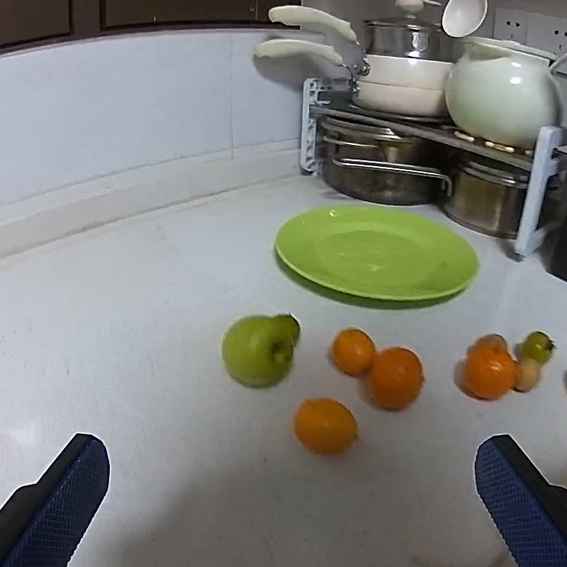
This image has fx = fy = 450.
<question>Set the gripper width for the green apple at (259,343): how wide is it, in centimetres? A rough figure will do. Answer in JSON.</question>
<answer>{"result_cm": 5}</answer>
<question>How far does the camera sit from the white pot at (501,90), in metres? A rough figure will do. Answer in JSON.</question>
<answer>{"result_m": 0.43}</answer>
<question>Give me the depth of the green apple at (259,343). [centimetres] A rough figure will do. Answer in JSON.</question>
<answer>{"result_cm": 30}</answer>
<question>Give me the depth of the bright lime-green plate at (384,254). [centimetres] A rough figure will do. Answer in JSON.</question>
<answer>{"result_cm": 50}</answer>
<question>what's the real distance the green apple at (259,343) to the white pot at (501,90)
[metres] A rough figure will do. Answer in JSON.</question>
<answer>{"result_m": 0.40}</answer>
